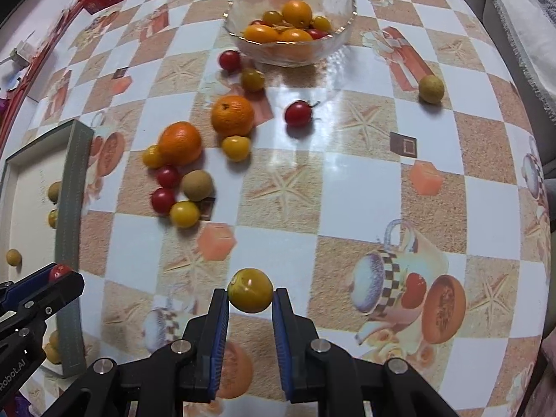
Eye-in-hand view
### Tell me the distance from the camera to the lone longan at (432, 88). (Unit: millimeters)
154

### How much is the width of the yellow tomato at (250, 290) in millimeters?
22

### What's the range from the camera to the yellow tomato at (250, 290) in millimeters?
114

